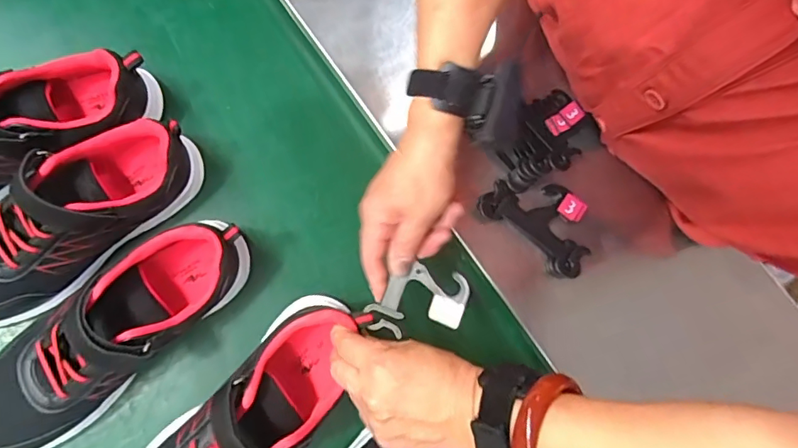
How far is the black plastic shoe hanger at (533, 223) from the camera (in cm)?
46.6
